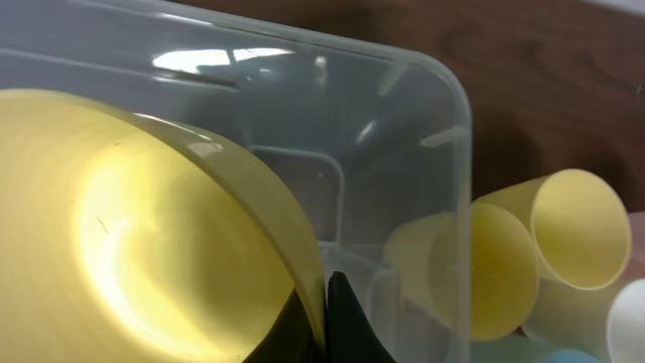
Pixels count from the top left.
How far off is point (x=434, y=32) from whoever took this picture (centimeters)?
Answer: Maybe 30.7 cm.
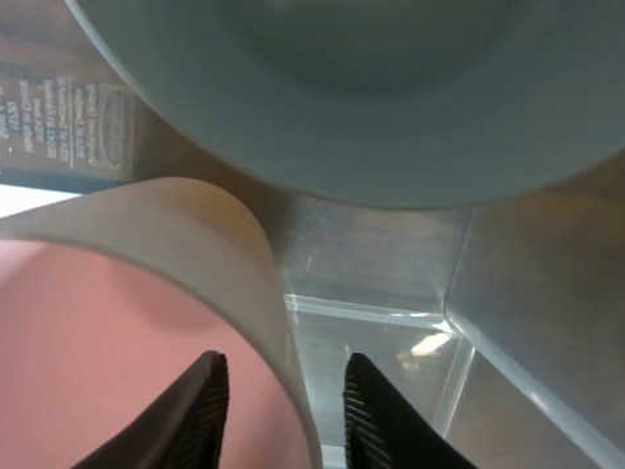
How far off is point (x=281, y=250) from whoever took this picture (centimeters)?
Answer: Maybe 14.6 cm.
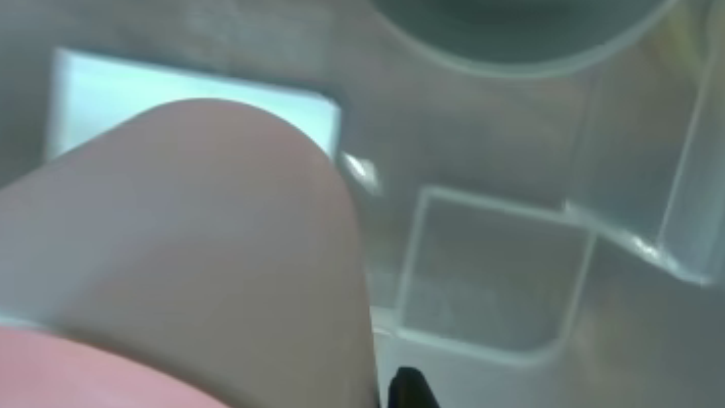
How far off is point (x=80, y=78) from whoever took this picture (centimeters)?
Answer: Maybe 28.9 cm.
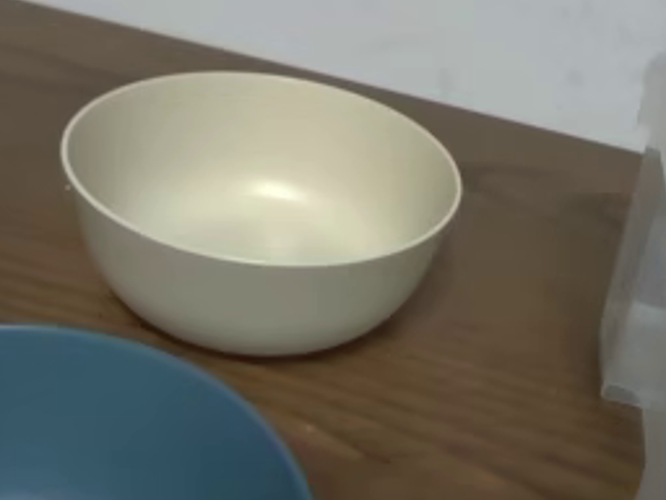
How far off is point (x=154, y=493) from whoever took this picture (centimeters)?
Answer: Maybe 27.9 cm.
